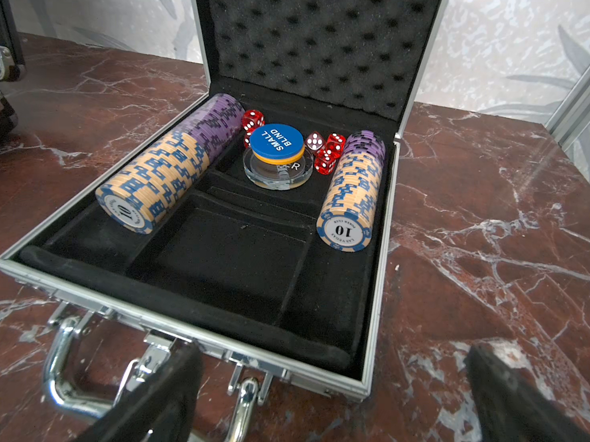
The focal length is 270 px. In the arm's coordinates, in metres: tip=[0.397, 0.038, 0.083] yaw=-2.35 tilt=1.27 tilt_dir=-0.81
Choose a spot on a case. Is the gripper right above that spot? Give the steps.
Case: at (317, 37)
Where the gripper would land: (315, 408)
Gap right in the image ≈ -0.020 m
Gap up in the image ≈ 0.235 m
Image right, in the arm's axes = (cos(yaw), sin(yaw)) = (cos(-2.35), sin(-2.35)) = (-0.703, -0.711)
Image up, in the arm's axes = (-sin(yaw), cos(yaw)) = (0.711, -0.703)
Move = gap right × image right + gap up × image up = -0.020 × (-0.703, -0.711) + 0.235 × (0.711, -0.703) = (0.181, -0.151) m
Target = tip + move = (0.397, 0.038) + (0.181, -0.151) = (0.578, -0.113) m
Distance to move = √(0.181² + (-0.151)²) = 0.236 m
Lined up (within 0.02 m)? 0.236 ≥ 0.02, so no
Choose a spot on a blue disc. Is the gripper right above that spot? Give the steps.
Blue disc: at (277, 142)
Where the gripper would land: (315, 408)
Gap right in the image ≈ -0.048 m
Gap up in the image ≈ 0.180 m
Image right, in the arm's axes = (cos(yaw), sin(yaw)) = (cos(-2.35), sin(-2.35)) = (-0.703, -0.711)
Image up, in the arm's axes = (-sin(yaw), cos(yaw)) = (0.711, -0.703)
Move = gap right × image right + gap up × image up = -0.048 × (-0.703, -0.711) + 0.180 × (0.711, -0.703) = (0.162, -0.092) m
Target = tip + move = (0.397, 0.038) + (0.162, -0.092) = (0.559, -0.054) m
Distance to move = √(0.162² + (-0.092)²) = 0.186 m
Lined up (within 0.02 m)? 0.186 ≥ 0.02, so no
